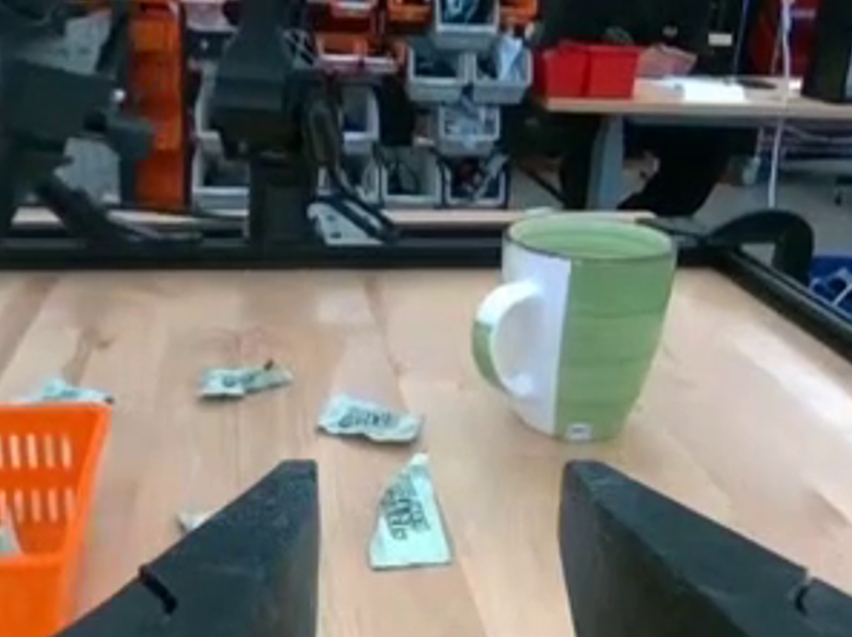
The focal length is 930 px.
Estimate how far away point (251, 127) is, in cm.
69.5
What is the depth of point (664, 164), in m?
2.525
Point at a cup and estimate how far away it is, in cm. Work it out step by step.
Pixel: (575, 314)
Edge pixels: (533, 425), (607, 220)
Size in pixels = sqrt((607 - 533)^2 + (425 - 220)^2) = 218 px
Real size ≈ 11.4 cm
Depth = focal length * real size / size in pixels = 930 * 11.4 / 218 = 48.6 cm
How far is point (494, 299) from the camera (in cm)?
45.7
